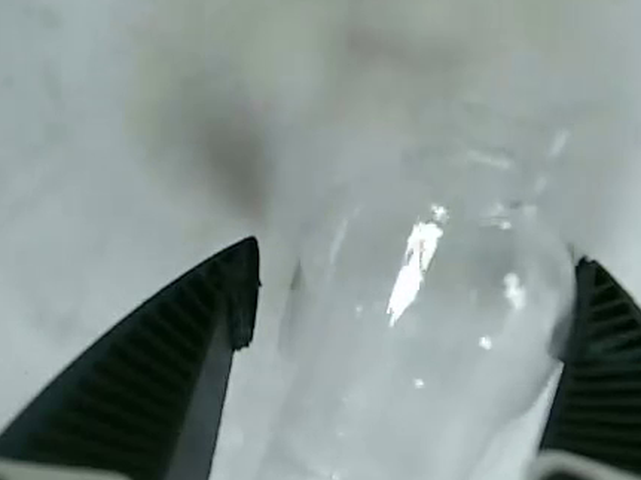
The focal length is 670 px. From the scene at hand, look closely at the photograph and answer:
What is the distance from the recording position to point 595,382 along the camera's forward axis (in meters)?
0.097

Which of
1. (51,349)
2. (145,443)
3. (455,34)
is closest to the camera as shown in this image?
(145,443)

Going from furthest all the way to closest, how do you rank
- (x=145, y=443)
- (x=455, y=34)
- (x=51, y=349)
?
(x=51, y=349), (x=455, y=34), (x=145, y=443)

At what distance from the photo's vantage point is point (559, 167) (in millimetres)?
131

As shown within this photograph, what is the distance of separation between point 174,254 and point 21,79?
52 mm

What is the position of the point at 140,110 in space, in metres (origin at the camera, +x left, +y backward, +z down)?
(0.039, -0.145, -0.028)

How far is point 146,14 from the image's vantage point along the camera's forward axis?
13.6cm

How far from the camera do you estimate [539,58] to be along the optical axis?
0.400ft

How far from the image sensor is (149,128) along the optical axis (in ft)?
0.481

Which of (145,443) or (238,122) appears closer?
(145,443)

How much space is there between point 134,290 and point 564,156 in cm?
10.3

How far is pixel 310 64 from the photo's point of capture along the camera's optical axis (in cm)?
13.4

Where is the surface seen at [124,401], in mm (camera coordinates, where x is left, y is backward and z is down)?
(27, -94, 22)

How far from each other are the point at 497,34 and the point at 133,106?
7.8 cm

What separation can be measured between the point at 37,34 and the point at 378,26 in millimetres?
74

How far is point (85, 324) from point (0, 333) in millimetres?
25

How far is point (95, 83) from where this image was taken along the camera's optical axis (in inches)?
5.70

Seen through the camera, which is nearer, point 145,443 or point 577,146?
point 145,443

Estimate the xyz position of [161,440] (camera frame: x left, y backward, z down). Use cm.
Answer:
(2.1, -8.9, 2.6)

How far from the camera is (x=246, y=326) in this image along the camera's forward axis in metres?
0.126

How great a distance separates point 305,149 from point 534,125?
1.83 inches

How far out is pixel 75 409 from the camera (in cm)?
9.2

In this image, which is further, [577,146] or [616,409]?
[577,146]
